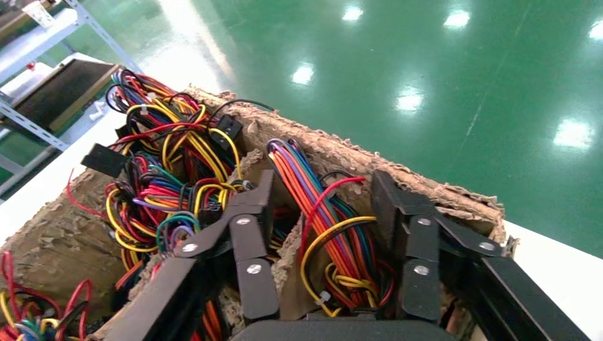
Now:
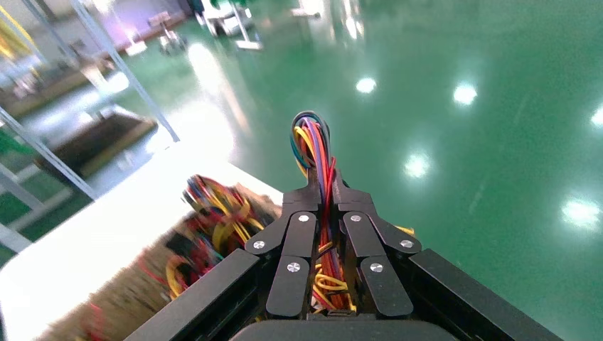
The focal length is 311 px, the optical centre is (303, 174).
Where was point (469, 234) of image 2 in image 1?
[466, 157]
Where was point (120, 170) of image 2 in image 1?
[91, 120]
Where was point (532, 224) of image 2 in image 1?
[532, 140]
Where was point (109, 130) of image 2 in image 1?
[74, 80]
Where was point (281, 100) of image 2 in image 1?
[260, 33]
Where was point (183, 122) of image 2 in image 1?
[158, 68]
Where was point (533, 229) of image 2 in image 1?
[532, 146]
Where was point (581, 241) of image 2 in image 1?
[581, 153]
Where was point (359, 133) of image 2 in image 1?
[347, 62]
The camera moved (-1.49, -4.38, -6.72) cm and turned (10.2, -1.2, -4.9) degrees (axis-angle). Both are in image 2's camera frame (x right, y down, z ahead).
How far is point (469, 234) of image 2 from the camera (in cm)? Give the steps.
Same point in image 1: (466, 157)
Lens distortion: small
With the camera's turn undone = (466, 157) rotated by (-10.2, 1.2, 4.9) degrees = (475, 227)
Disparity in y = 227 - 234 = -7 px, too small to triangulate
Estimated depth ≈ 124.7 cm
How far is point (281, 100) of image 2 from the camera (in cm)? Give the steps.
Same point in image 1: (260, 33)
Lens distortion: small
With the camera's turn undone = (260, 33) rotated by (-10.2, 1.2, 4.9) degrees = (278, 93)
Disparity in y = 93 - 100 = -7 px, too small to triangulate
Estimated depth ≈ 248.7 cm
